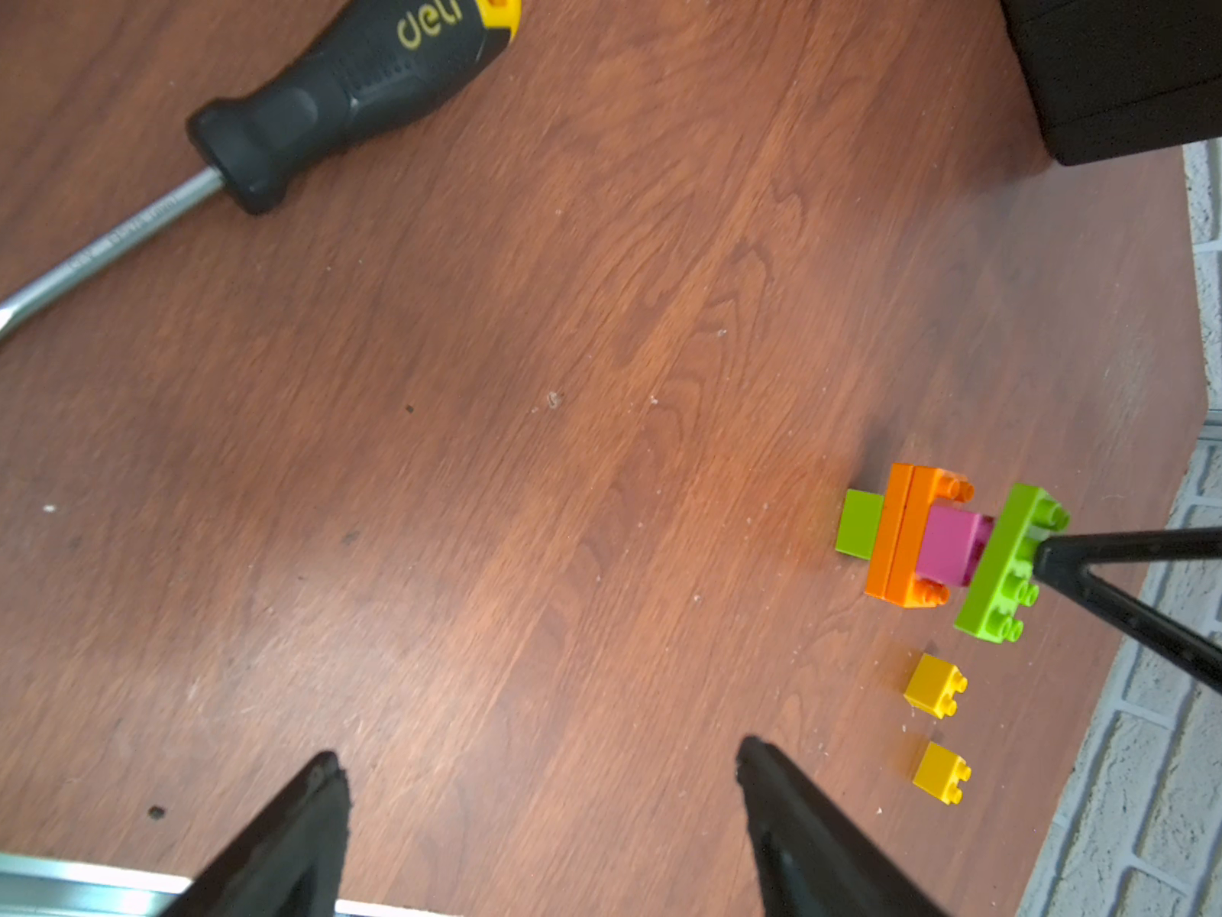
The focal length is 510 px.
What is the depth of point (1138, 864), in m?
0.547
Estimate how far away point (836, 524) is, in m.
0.274
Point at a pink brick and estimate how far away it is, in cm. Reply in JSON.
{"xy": [955, 536], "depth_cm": 24.0}
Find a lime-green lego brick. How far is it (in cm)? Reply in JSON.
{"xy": [1001, 587], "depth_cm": 23.2}
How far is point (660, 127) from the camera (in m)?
0.186
